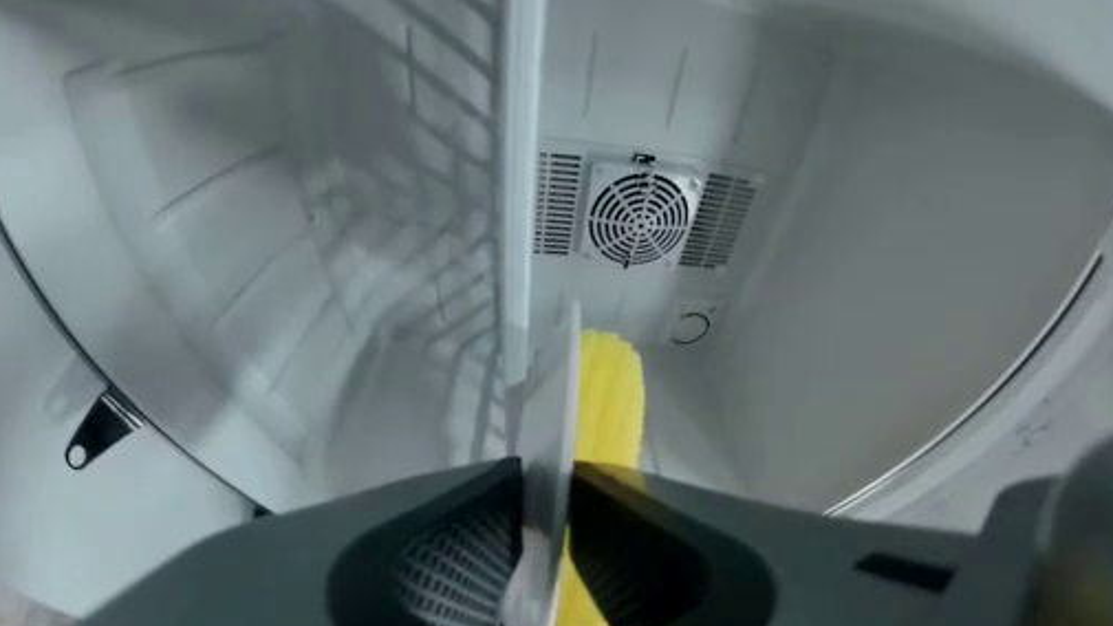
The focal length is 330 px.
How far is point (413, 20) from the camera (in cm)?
15.8
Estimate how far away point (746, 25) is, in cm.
16.4
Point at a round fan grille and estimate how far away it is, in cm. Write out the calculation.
Location: (638, 219)
Edge pixels: (589, 231), (686, 207)
Size in pixels = √((686 - 589)² + (231 - 207)²) = 100 px
Real size ≈ 8.0 cm
Depth = focal length × real size / size in pixels = 330 × 8.0 / 100 = 26.4 cm
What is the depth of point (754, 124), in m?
0.210
